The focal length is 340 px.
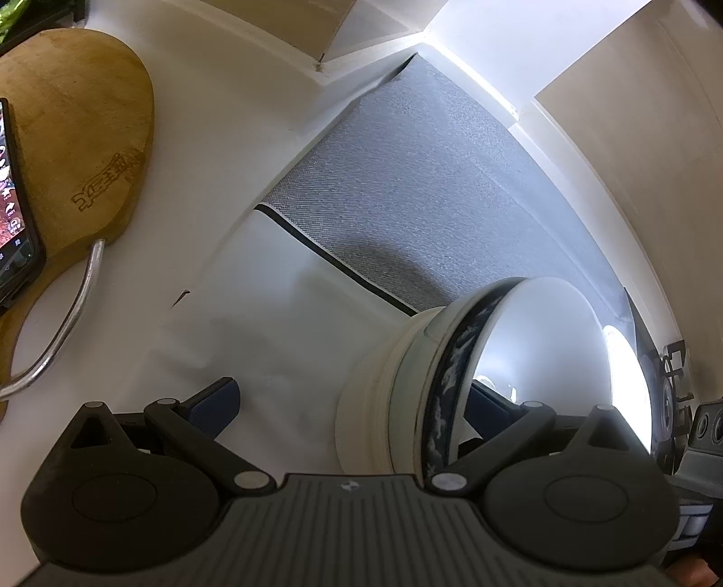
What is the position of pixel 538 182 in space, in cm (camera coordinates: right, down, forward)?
(18.2, -11.9, 28.5)

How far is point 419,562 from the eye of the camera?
0.039 m

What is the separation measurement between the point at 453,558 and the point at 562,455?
39 millimetres

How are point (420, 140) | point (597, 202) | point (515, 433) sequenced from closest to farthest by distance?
point (515, 433), point (420, 140), point (597, 202)

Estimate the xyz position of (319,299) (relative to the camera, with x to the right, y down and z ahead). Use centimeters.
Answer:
(-1.8, -0.1, 16.0)

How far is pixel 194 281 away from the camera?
13.2cm

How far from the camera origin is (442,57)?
0.868 ft

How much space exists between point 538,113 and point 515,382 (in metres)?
0.374

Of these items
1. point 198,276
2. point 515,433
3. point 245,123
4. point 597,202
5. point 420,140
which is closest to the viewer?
point 515,433

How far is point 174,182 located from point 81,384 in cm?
10.2

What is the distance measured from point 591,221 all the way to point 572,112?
16.5 centimetres

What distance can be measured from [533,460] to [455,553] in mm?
32

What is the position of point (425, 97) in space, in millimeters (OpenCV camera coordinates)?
(61, -180, 253)

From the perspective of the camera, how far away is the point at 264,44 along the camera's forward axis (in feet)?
0.508

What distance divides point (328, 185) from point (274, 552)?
0.577 ft

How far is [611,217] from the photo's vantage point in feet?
1.253

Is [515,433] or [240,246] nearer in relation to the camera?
[515,433]

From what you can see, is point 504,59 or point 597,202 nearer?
point 504,59

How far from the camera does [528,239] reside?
0.240 metres

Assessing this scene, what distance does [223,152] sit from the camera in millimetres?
153

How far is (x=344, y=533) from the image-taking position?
0.046m

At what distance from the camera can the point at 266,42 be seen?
156 mm

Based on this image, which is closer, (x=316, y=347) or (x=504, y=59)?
(x=316, y=347)
